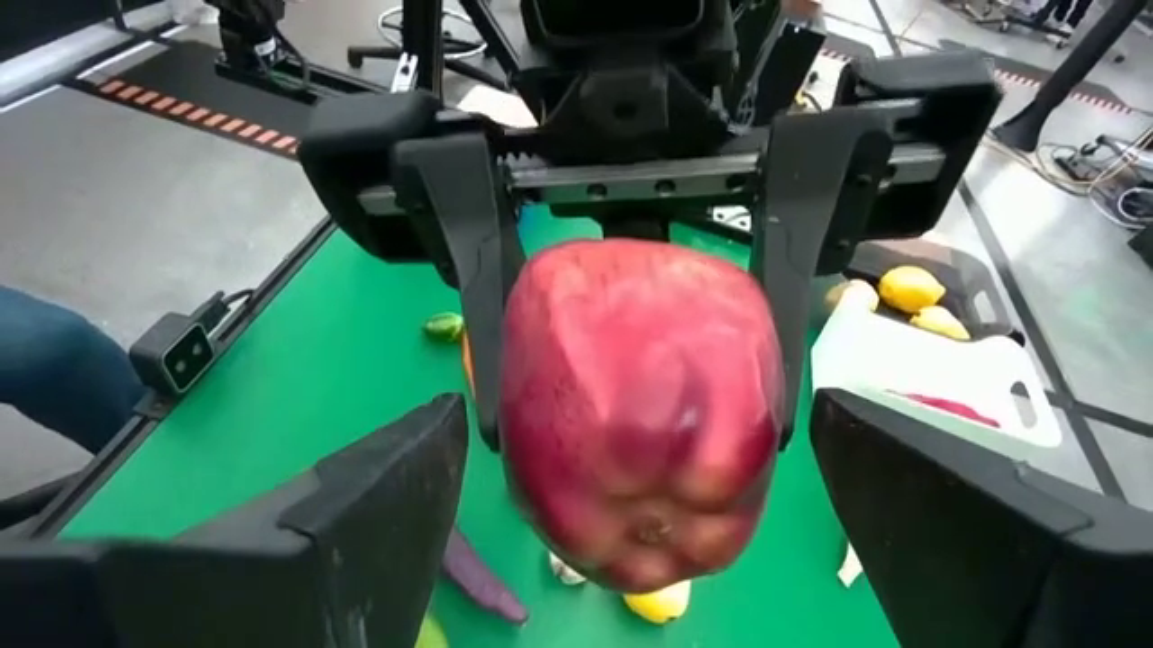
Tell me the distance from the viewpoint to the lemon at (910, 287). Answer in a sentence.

It's roughly 68 centimeters from the lens.

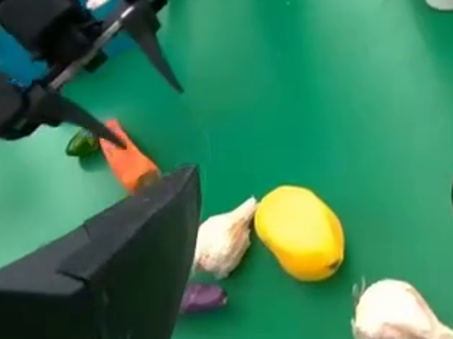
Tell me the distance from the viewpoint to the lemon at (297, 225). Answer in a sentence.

It's roughly 30 centimeters from the lens.

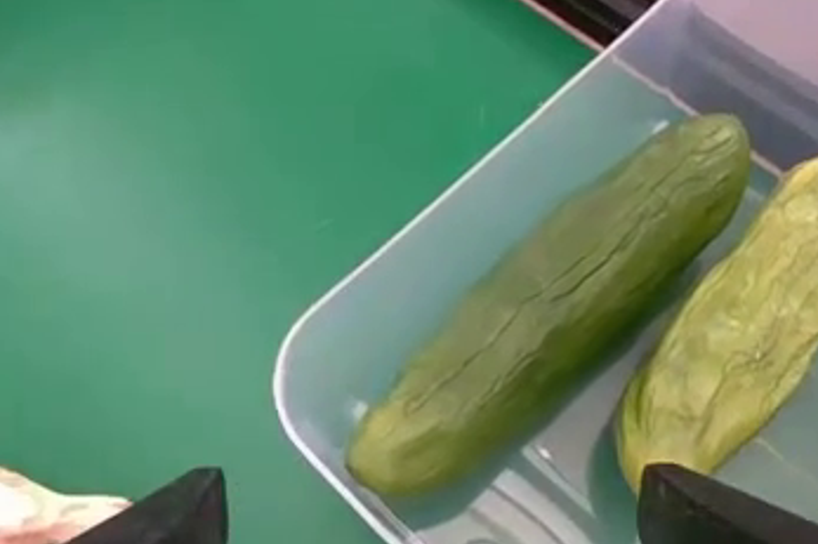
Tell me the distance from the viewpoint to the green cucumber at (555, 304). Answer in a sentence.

It's roughly 22 centimeters from the lens.

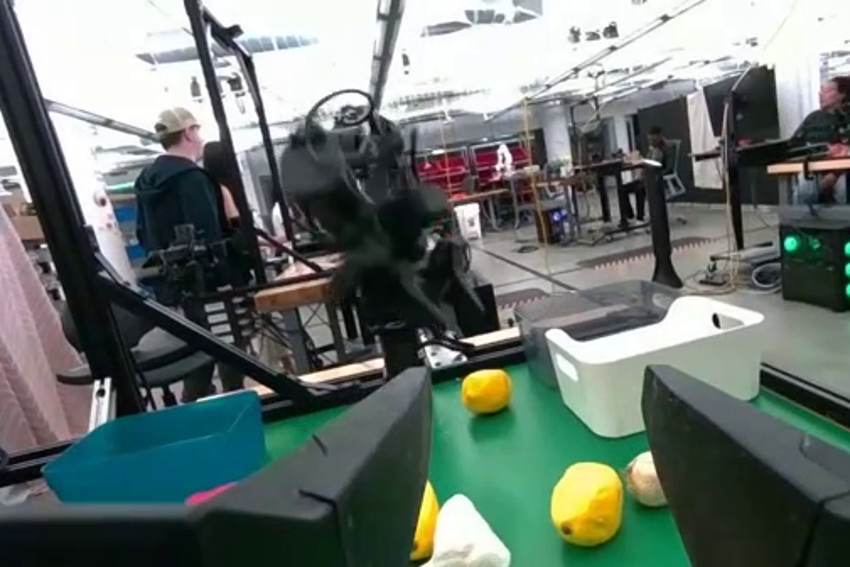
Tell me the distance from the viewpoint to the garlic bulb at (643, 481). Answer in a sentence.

It's roughly 41 centimeters from the lens.

